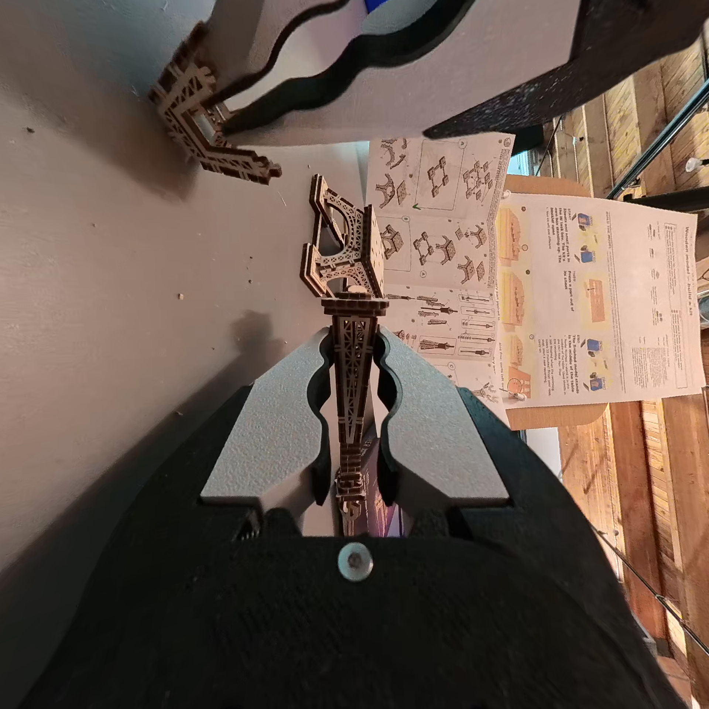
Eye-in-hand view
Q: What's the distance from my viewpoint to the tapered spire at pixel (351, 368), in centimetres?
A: About 12.9 centimetres from the camera.
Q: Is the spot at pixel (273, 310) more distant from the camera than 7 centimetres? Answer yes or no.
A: Yes
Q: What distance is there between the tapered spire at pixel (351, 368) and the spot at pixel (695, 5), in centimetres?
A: It comes to 13.5 centimetres.
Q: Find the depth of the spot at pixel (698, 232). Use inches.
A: The depth is 94.6 inches.
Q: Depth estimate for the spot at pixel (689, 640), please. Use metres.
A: Close to 3.230 metres.
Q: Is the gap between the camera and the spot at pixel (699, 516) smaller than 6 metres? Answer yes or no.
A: Yes
